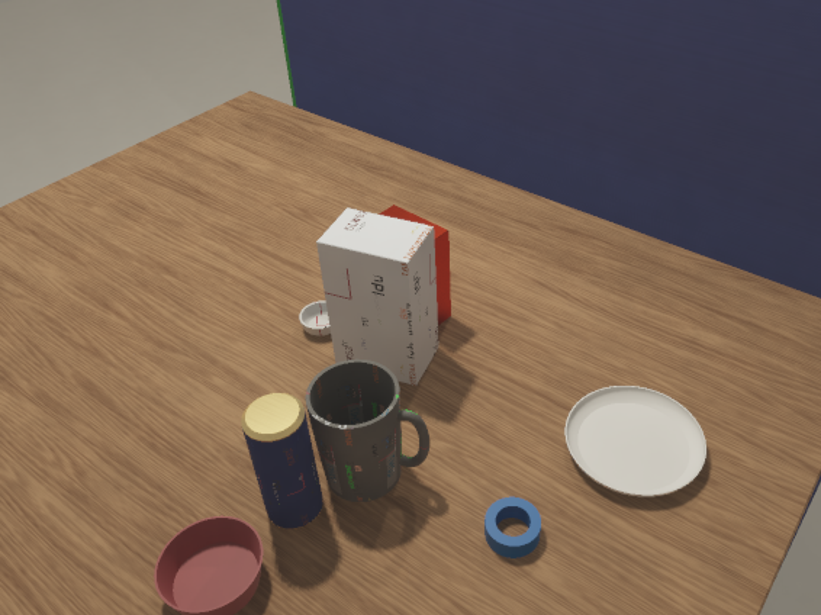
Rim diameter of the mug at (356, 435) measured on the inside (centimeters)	7.7
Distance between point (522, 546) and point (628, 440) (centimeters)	17.4
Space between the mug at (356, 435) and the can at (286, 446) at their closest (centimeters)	0.6
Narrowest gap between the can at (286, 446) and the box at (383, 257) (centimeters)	15.7
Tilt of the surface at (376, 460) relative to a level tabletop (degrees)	87
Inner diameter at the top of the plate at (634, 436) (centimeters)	13.7
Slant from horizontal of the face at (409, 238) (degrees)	0
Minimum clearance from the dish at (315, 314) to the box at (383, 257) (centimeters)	2.0
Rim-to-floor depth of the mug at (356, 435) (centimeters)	11.0
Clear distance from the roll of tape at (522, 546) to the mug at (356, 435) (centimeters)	7.4
